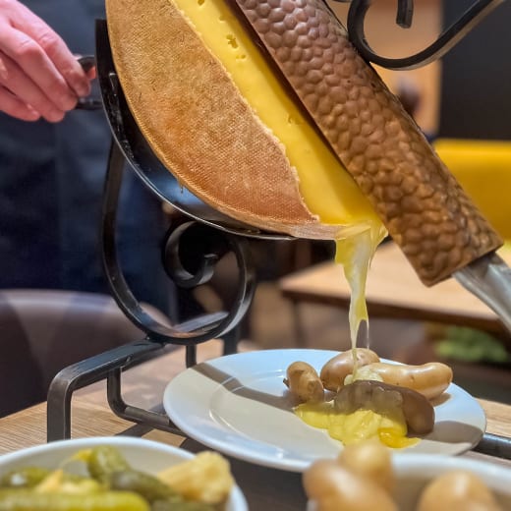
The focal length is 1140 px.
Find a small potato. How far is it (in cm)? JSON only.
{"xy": [416, 376], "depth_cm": 89.8}
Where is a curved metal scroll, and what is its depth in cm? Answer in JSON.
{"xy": [174, 270], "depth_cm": 97.4}
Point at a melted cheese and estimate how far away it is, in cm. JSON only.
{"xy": [357, 425], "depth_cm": 84.0}
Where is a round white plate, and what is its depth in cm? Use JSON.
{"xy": [269, 420], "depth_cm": 86.7}
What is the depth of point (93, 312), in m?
1.248
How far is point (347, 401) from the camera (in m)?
0.862
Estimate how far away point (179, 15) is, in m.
0.832
